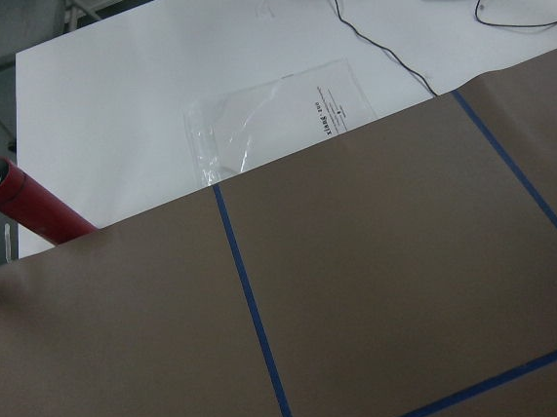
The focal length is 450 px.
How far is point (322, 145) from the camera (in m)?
0.697
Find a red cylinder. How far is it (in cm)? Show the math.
Position in the image: (36, 211)
Edges: (22, 225), (48, 191)
Size in the image = √((48 − 22)² + (225 − 191)²) = 43 px
Real size ≈ 6.1 cm
Depth = focal length × real size ÷ size in the image = 450 × 6.1 ÷ 43 = 63.8 cm
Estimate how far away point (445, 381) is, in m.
0.508
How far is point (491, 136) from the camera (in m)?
0.658
